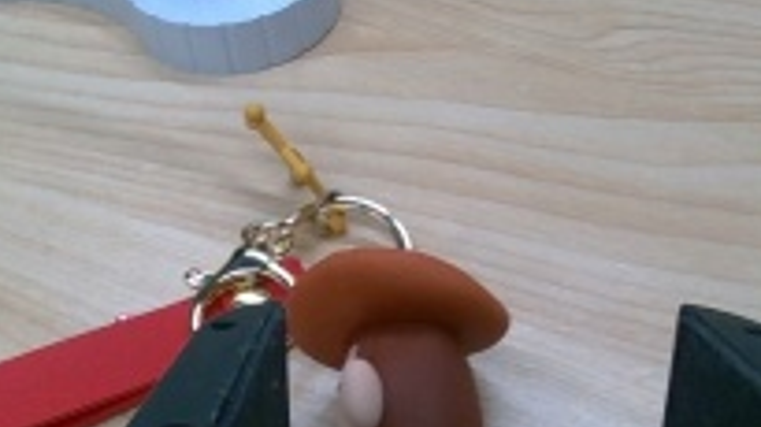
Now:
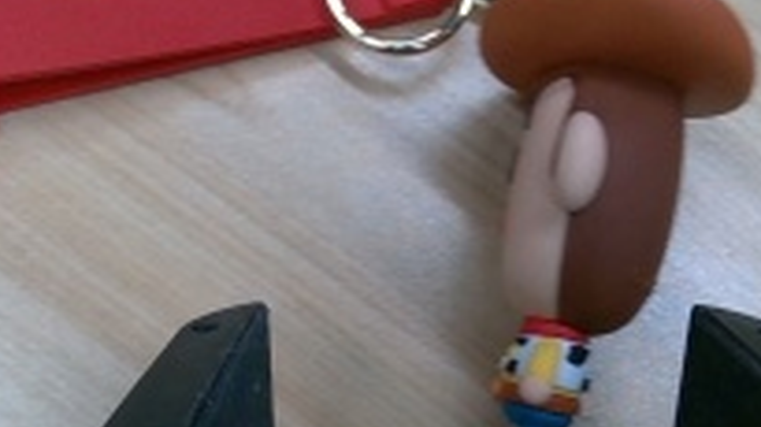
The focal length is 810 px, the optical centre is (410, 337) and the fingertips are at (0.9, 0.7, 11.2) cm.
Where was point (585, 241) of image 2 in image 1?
out of view
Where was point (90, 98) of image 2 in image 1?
out of view
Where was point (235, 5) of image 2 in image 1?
[126, 363]
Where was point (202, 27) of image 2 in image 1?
[107, 382]
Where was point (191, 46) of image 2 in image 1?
[102, 397]
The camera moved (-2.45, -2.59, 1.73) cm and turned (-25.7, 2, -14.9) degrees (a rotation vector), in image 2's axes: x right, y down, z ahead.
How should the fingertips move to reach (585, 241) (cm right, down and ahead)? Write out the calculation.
In image 1: out of view, so can't triangulate
Estimated depth ≈ 10.0 cm
Right of the camera = (x - centre x) × depth / focal length = (585 - 410) × 10.0 / 810 = 2.2 cm
Down from the camera = (y - centre y) × depth / focal length = (241 - 337) × 10.0 / 810 = -1.2 cm
Offset = (right, down, depth) - fingertips = (2.2, -1.2, 10.0) - (0.9, 0.7, 11.2) = (1.3, -1.9, -1.2) cm
Between the fingers? no
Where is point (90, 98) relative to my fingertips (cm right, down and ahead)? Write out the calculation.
In image 1: out of view, so can't triangulate
Estimated depth ≈ 12.2 cm
Right of the camera = (x - centre x) × depth / focal length = (90 - 410) × 12.2 / 810 = -4.8 cm
Down from the camera = (y - centre y) × depth / focal length = (98 - 337) × 12.2 / 810 = -3.6 cm
Offset = (right, down, depth) - fingertips = (-4.8, -3.6, 12.2) - (0.9, 0.7, 11.2) = (-5.7, -4.3, 1.0) cm
Between the fingers? no
